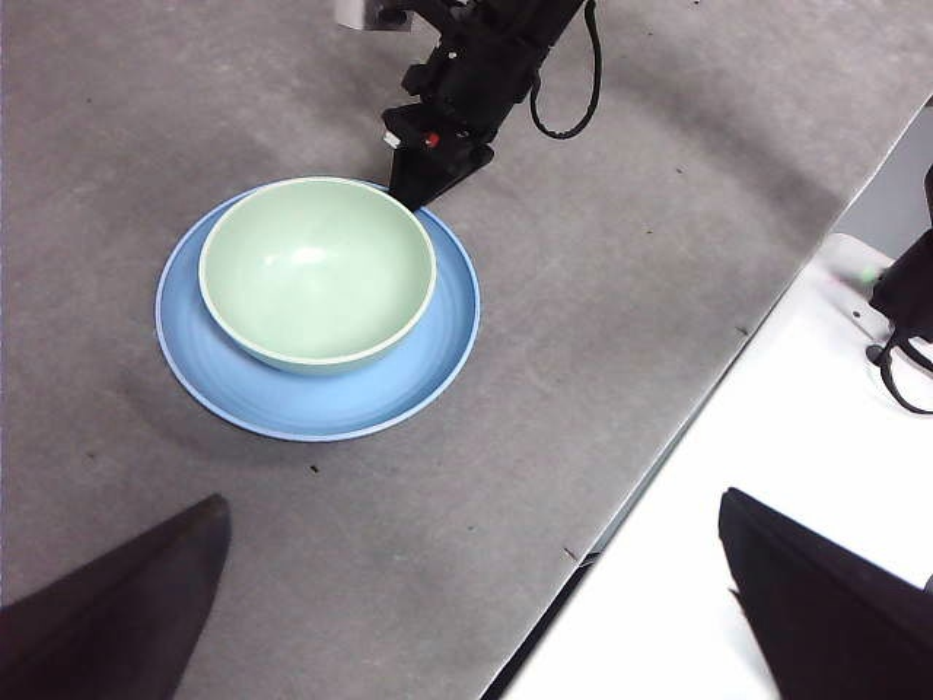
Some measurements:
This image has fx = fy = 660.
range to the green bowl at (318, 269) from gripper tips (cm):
36.6
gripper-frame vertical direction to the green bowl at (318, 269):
down
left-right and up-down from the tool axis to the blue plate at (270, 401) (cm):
left by 12.6; down by 9.8
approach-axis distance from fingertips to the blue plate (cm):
25.9
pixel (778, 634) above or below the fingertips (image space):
below
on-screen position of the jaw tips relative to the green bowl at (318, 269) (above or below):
below
